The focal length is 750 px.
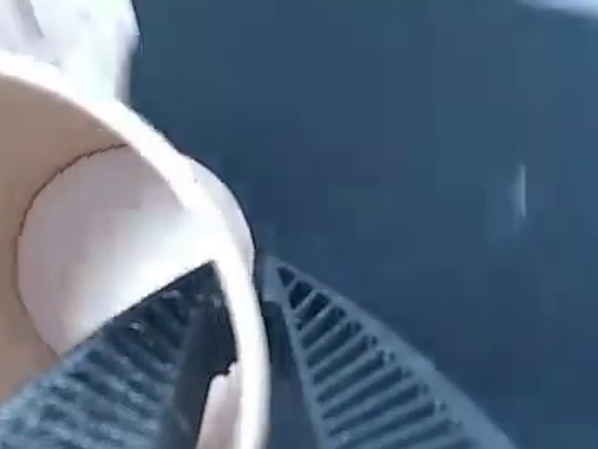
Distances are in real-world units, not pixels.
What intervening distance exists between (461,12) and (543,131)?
104mm

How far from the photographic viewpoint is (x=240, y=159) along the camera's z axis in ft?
1.346

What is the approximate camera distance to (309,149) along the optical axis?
1.378 ft

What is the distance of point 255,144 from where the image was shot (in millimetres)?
416

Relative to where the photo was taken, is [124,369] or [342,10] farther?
[342,10]

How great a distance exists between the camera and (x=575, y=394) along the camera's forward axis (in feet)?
1.228

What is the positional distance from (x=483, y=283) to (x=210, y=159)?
6.25 inches

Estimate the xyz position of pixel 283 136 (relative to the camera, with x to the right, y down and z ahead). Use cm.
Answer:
(-0.9, -4.9, 42.2)

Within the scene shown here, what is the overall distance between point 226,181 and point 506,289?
157 mm

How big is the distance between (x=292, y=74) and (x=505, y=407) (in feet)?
0.717

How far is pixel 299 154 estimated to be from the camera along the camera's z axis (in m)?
0.417

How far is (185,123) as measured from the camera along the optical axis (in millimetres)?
417

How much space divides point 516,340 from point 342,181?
4.79 inches

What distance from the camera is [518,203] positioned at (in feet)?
1.395

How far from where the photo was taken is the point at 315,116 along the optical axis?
0.433 metres

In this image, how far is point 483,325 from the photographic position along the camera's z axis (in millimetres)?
383

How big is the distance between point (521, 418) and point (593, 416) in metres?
0.037

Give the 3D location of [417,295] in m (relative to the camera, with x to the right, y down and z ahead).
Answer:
(0.060, 0.036, 0.385)

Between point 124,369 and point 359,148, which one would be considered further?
point 359,148

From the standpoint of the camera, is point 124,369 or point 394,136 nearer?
point 124,369

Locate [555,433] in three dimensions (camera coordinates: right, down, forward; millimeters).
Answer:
(120, 97, 363)
